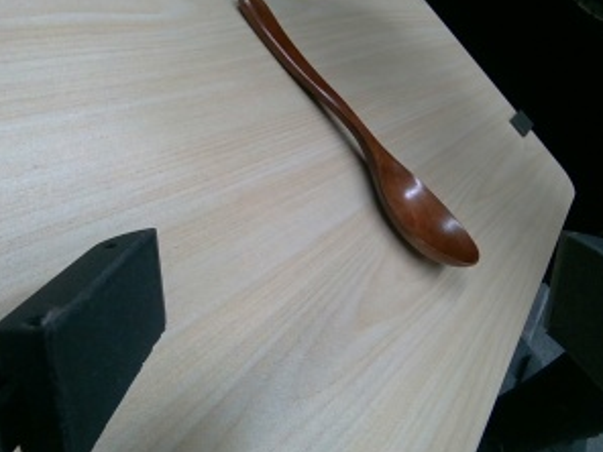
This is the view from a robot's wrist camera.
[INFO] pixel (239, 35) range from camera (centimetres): 22.3
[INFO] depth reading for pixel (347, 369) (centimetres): 15.8
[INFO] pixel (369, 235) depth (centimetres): 20.3
